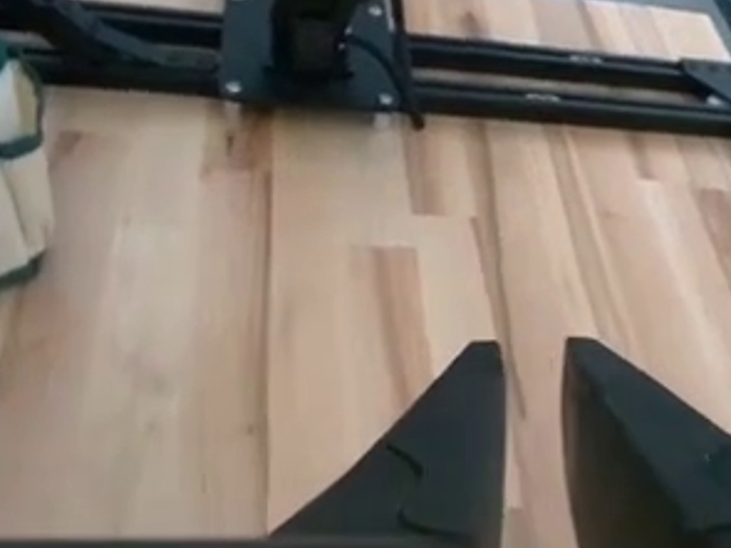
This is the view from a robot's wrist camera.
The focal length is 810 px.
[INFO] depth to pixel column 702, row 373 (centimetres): 49.3
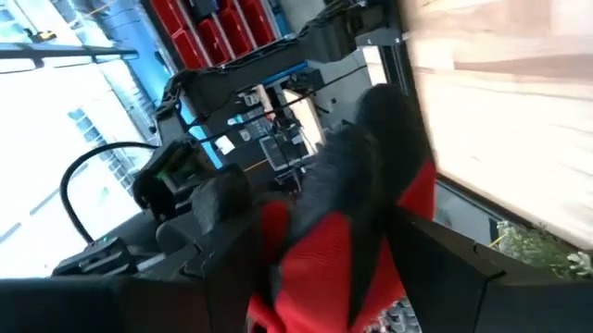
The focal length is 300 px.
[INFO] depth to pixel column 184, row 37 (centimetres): 432.5
